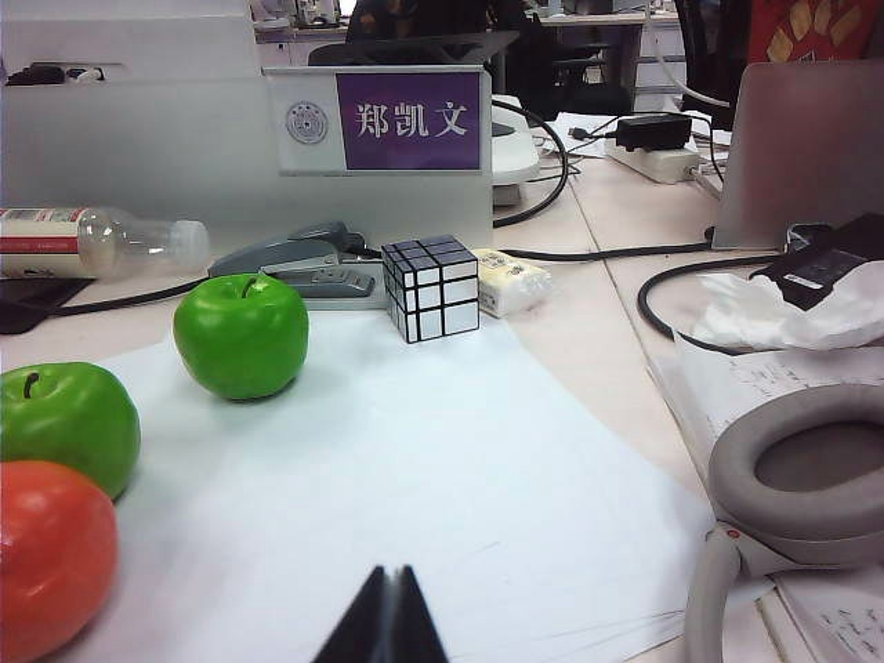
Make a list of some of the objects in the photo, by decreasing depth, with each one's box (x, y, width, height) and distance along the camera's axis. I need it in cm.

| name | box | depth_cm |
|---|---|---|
| black power adapter | [615, 113, 76, 39] | 78.4 |
| white power strip | [605, 138, 95, 46] | 77.9 |
| silver laptop | [713, 59, 171, 190] | 54.7 |
| clear plastic bottle | [0, 207, 210, 72] | 54.6 |
| purple name plate | [337, 72, 144, 98] | 53.8 |
| gray stapler | [209, 222, 178, 87] | 52.4 |
| yellow wrapped eraser | [472, 249, 79, 69] | 48.1 |
| white crumpled tissue | [692, 261, 192, 90] | 44.7 |
| mirror puzzle cube | [381, 235, 98, 108] | 44.6 |
| green apple | [174, 273, 135, 128] | 36.9 |
| green apple | [0, 362, 141, 137] | 29.1 |
| gray headphones | [685, 384, 199, 279] | 27.5 |

